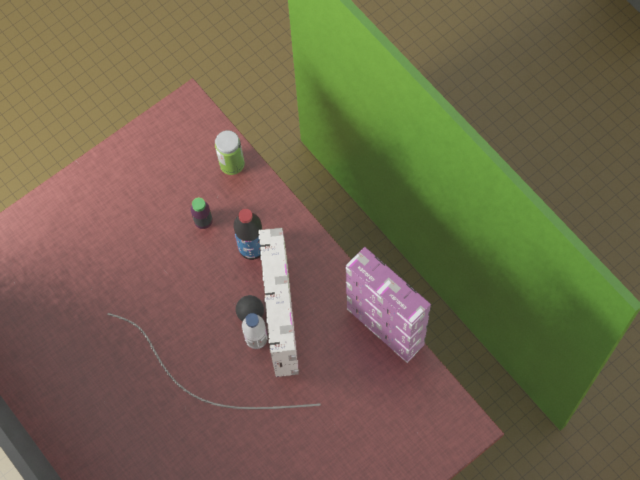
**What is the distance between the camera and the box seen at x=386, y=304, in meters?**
2.72

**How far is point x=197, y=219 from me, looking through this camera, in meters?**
3.04

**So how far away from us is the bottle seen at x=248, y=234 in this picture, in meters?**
2.92

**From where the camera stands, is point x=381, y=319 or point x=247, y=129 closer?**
point x=381, y=319

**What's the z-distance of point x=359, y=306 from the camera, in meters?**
2.90

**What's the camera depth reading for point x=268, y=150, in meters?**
4.04

